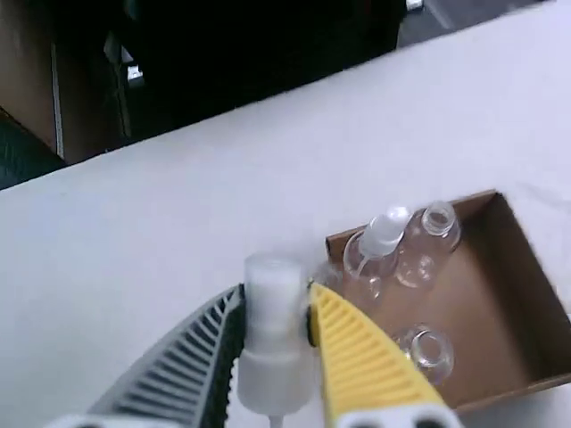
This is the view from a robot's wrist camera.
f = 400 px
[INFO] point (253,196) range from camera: 16.3 inches
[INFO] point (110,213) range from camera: 16.5 inches
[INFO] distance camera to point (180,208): 16.3 inches
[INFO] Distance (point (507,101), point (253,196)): 11.1 inches
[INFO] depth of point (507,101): 16.8 inches
